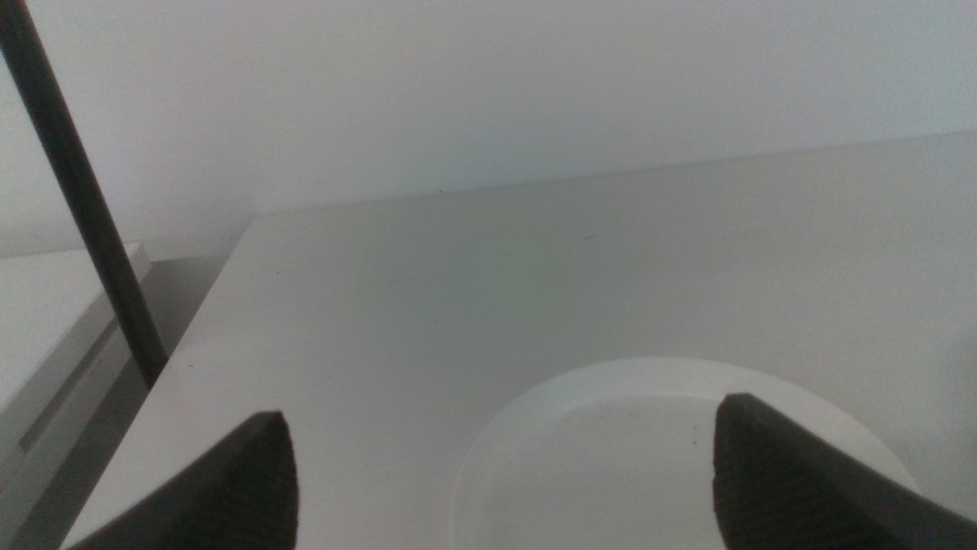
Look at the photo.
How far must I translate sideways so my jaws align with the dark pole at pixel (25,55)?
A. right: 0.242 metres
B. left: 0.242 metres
B. left: 0.242 metres
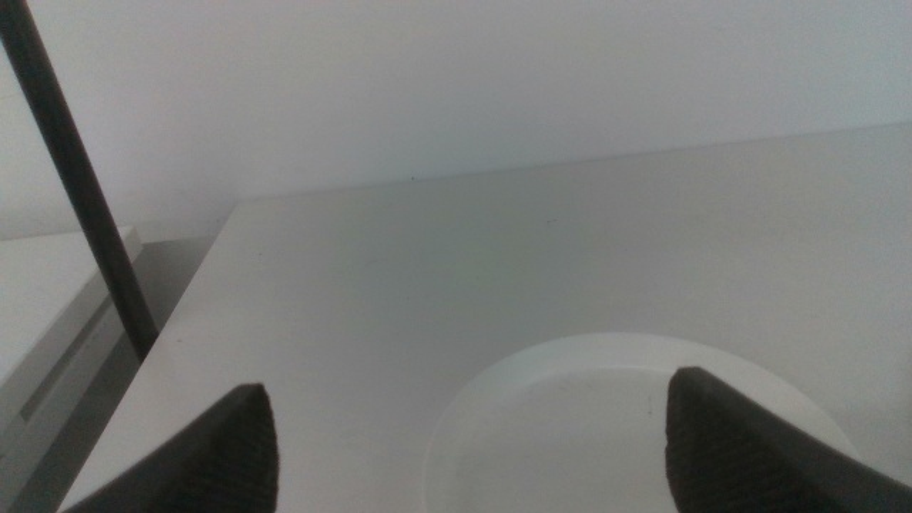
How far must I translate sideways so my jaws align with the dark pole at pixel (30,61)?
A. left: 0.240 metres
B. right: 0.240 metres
A. left: 0.240 metres
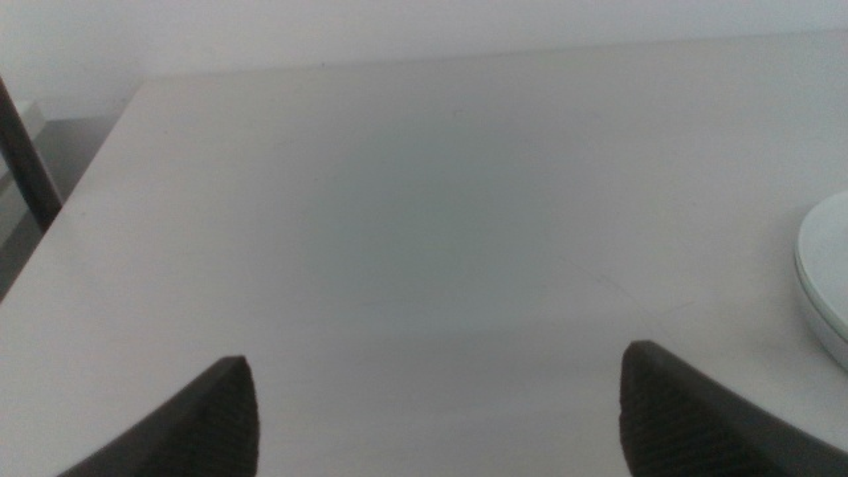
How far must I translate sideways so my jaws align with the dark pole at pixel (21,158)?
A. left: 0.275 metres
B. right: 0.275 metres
A. left: 0.275 metres
